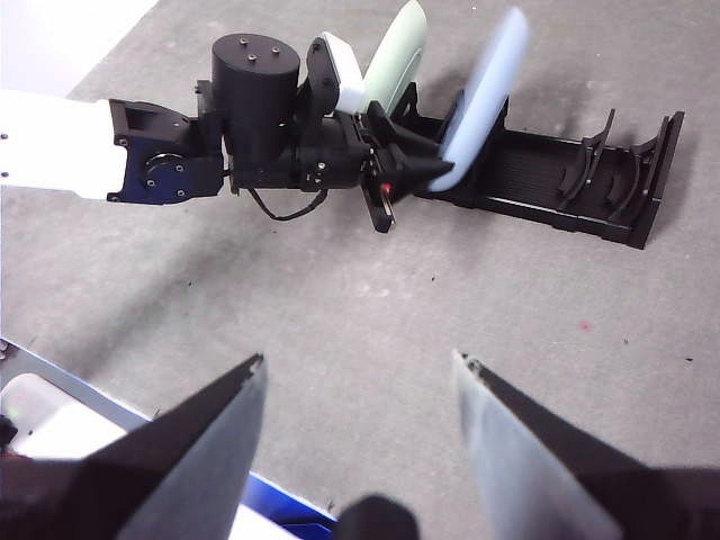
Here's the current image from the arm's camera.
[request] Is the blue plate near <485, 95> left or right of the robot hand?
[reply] right
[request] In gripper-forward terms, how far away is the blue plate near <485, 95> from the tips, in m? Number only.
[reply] 0.356
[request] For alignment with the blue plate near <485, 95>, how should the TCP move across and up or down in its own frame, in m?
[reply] 0.103 right, 0.053 up
